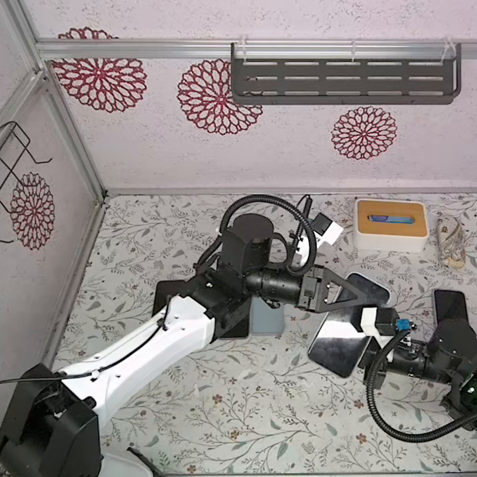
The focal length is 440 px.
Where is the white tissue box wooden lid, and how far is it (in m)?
(380, 225), 1.104 m
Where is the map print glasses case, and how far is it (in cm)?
(450, 234), 110.4 cm
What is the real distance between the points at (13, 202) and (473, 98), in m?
1.053
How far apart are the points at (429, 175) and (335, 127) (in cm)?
32.9
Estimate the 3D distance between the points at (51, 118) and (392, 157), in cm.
86.3
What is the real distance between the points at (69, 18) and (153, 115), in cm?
26.2
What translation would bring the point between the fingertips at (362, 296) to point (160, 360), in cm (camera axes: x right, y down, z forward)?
-26.0, 5.3, -15.2
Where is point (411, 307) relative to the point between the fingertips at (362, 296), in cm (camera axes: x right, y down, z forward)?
16.8, 7.5, 34.3
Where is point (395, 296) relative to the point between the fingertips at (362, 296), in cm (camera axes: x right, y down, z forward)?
13.7, 5.2, 36.3
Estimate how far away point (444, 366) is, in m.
0.617
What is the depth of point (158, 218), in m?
1.175
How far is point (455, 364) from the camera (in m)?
0.606
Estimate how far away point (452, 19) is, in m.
0.913
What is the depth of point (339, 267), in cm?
108.4
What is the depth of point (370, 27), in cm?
92.8
